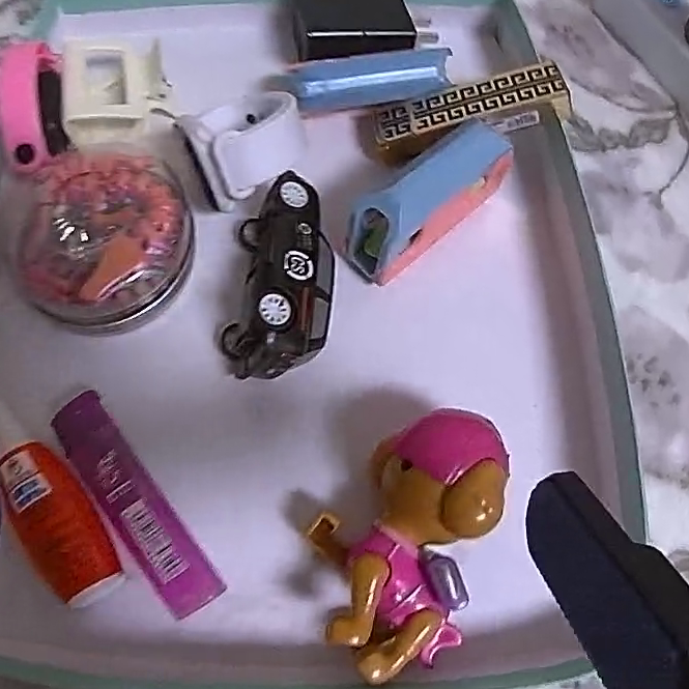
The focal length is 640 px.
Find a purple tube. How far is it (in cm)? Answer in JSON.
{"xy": [139, 511], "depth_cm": 18.8}
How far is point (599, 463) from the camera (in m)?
0.19
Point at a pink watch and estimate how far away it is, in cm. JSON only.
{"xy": [25, 112], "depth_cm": 22.1}
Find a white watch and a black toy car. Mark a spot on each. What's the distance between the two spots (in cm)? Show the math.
White watch: at (242, 143), depth ≈ 21.1 cm
Black toy car: at (284, 283), depth ≈ 19.9 cm
Offset across the image ≈ 4.9 cm
Depth offset = 21.1 − 19.9 = 1.2 cm
Total distance = √(offset across the image² + depth offset²) = √(4.9² + 1.2²) = 5.0 cm
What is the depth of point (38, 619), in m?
0.18
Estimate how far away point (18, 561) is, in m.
0.19
